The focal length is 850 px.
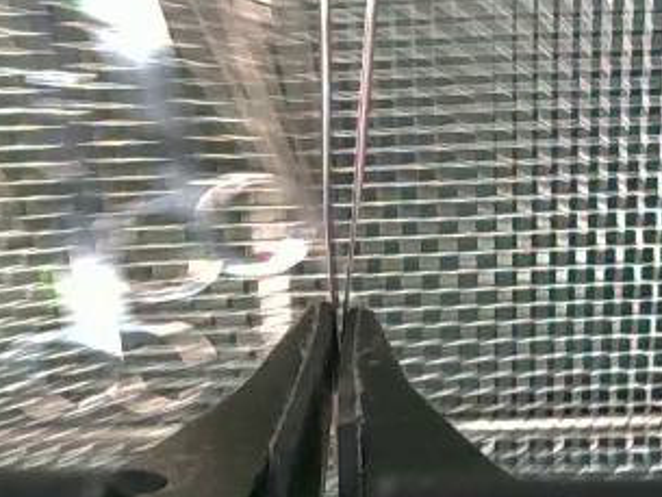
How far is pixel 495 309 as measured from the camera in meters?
0.243

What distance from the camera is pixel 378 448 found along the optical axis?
0.275ft

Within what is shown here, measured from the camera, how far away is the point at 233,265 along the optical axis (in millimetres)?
243

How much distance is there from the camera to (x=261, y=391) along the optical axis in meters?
0.102

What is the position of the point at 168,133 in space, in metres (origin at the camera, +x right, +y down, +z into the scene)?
(-0.044, -0.031, 0.234)

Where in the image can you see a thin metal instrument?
[326, 135]

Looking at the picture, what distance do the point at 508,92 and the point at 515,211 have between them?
0.109ft

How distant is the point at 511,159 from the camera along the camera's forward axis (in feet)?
0.756

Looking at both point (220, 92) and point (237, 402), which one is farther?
point (220, 92)

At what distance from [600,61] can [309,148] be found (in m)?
0.081

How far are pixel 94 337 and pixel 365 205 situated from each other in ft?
0.292

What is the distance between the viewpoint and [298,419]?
0.093 metres

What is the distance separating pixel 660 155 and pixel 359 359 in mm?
148

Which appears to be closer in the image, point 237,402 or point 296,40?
point 237,402

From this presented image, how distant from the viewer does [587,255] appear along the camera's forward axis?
237mm

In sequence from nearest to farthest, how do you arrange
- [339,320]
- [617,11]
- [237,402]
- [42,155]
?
[237,402] → [339,320] → [617,11] → [42,155]

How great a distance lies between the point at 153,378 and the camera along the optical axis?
0.836ft

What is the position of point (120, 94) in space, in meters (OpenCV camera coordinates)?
(-0.057, -0.042, 0.232)
